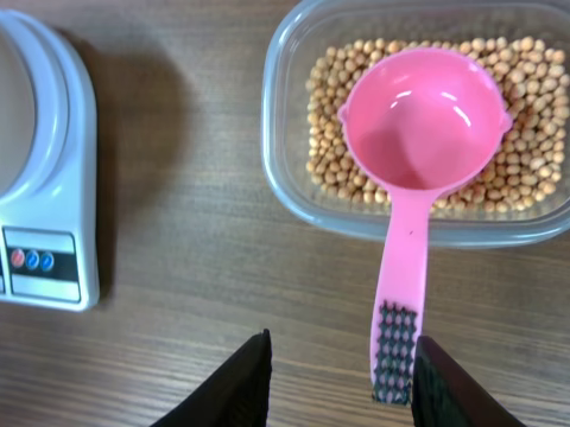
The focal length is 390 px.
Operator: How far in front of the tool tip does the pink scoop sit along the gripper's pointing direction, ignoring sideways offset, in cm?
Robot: 13.0 cm
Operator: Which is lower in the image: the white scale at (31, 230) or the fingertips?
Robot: The fingertips
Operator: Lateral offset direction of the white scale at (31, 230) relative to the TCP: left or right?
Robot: Left
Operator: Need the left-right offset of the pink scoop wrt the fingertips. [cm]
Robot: Right by 4.2 cm
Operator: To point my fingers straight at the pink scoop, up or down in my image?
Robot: Up
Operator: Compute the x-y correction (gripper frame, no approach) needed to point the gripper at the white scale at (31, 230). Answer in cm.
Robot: Left by 23.4 cm and down by 5.9 cm
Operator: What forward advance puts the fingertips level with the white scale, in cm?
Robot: 18.0 cm
